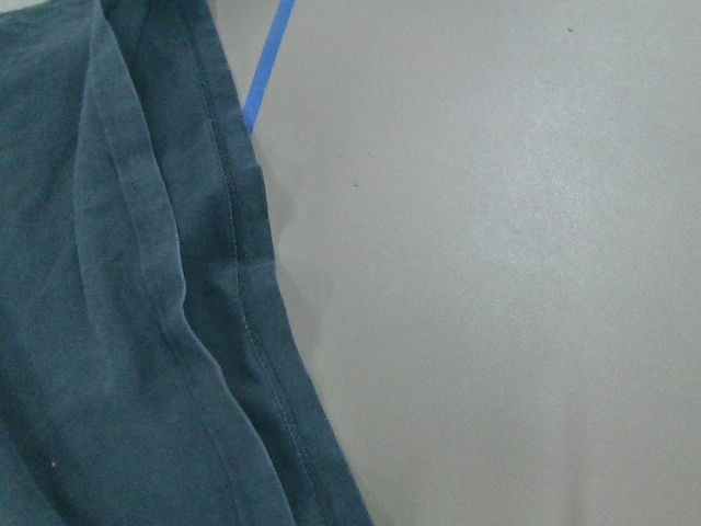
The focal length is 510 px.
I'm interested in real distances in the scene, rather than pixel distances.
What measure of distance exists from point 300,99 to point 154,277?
0.457ft

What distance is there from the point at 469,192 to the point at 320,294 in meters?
0.103

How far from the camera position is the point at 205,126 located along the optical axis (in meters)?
0.304

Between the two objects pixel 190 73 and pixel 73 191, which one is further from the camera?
pixel 190 73

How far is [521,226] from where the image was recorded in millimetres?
282

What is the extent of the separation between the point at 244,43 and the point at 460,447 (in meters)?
0.274

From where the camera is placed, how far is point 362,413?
25.2 centimetres

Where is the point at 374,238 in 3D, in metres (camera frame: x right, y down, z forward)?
(0.012, -0.013, 0.282)

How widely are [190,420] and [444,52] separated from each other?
0.261m

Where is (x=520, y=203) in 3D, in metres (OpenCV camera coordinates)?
(0.096, -0.033, 0.287)

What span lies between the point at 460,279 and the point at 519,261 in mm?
34

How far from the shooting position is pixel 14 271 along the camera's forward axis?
0.270 metres

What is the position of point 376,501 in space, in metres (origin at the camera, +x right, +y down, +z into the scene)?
(0.011, 0.113, 0.239)

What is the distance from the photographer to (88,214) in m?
0.274

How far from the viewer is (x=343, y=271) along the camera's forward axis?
0.277 metres

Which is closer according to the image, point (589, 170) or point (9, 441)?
point (9, 441)

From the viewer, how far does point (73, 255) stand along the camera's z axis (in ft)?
0.889

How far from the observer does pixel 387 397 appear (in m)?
0.255

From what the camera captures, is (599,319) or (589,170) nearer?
(599,319)

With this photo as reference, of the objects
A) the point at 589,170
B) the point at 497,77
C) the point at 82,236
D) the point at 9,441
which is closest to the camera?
the point at 9,441

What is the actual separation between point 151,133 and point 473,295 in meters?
0.209

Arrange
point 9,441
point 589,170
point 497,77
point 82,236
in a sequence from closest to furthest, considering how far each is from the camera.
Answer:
1. point 9,441
2. point 82,236
3. point 589,170
4. point 497,77

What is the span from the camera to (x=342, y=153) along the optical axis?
0.985ft
